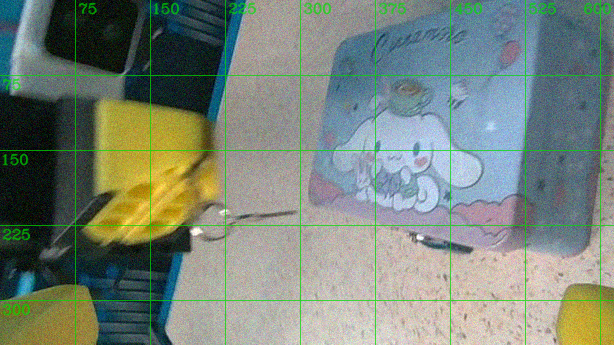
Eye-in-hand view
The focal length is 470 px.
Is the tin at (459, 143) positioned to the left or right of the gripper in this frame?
right
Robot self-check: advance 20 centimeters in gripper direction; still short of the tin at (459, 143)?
no
